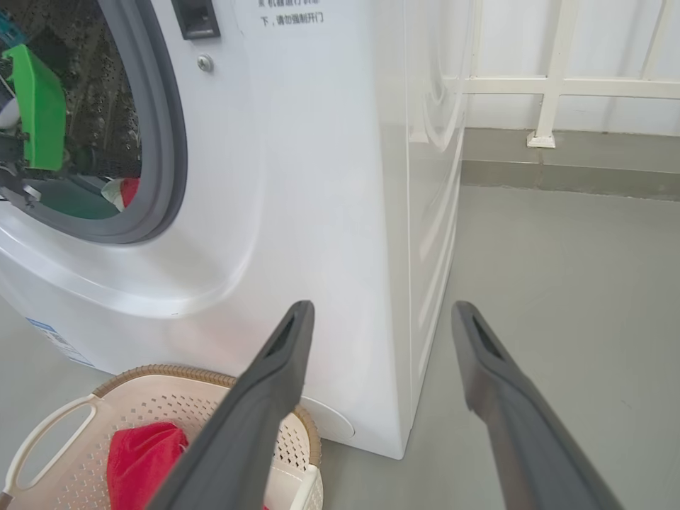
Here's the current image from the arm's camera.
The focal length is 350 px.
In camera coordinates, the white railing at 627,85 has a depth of 846 millimetres.
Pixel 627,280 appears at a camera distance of 623 millimetres.
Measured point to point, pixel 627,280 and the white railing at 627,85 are 570 millimetres apart.
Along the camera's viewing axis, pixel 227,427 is 66 millimetres out.
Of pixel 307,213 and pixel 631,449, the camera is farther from pixel 631,449.
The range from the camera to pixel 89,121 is 577 millimetres.
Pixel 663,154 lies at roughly 861 millimetres from the camera.
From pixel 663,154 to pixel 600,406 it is 827 millimetres.
